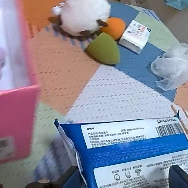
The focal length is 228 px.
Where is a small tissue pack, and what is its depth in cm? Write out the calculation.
Location: (134, 36)
Edges: (124, 30), (146, 43)
Size in the image = sqrt((146 - 124)^2 + (43 - 30)^2) = 26 px
Actual size: about 4.3 cm
Distance = focal length * actual size / size in the image = 228 * 4.3 / 26 = 37.7 cm
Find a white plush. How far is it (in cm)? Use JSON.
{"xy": [86, 11], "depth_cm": 30.8}
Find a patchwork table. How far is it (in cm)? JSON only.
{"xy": [115, 88], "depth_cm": 31.5}
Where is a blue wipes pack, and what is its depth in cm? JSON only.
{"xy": [133, 164], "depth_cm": 15.8}
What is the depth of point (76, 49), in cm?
33.3
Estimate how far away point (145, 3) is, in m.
1.182
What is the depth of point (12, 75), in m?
0.239
